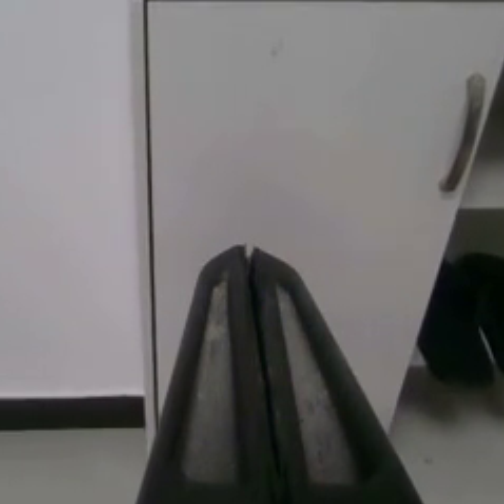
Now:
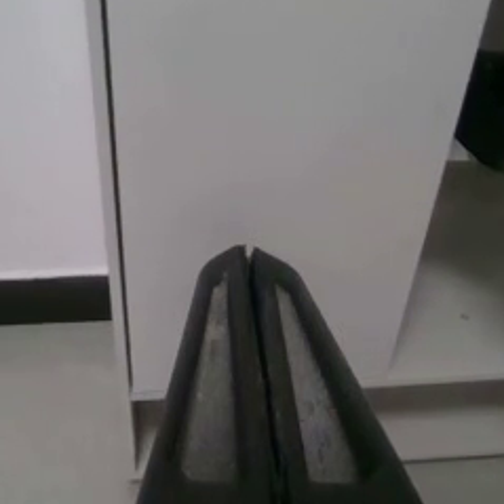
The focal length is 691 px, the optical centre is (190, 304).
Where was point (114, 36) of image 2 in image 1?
[164, 334]
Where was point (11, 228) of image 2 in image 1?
[64, 361]
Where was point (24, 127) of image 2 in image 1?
[79, 293]
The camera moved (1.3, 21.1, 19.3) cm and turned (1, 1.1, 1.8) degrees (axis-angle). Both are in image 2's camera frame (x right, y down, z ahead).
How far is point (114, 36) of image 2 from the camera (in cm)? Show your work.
Same point in image 1: (164, 334)
Lens distortion: small
Without the rotation = (164, 334) rotated by (-1, -1.1, -1.8) degrees = (152, 347)
Disparity in y = 347 - 36 = 311 px
Pixels from centre = 347 - 304 = 43 px
Depth = (focal length * move down - pixels from centre * move ahead) / disparity = (691 * 21.1 - 43 * 19.3) / 311 = (14580.1 - 829.9) / 311 = 13750.2 / 311 = 44.2 cm
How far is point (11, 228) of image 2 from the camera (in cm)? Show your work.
Same point in image 1: (64, 361)
Lens distortion: small
Without the rotation = (64, 361) rotated by (-1, -1.1, -1.8) degrees = (52, 378)
Disparity in y = 378 - 228 = 150 px
Pixels from centre = 378 - 304 = 74 px
Depth = (focal length * move down - pixels from centre * move ahead) / disparity = (691 * 21.1 - 74 * 19.3) / 150 = (14580.1 - 1428.2) / 150 = 13151.9 / 150 = 87.7 cm
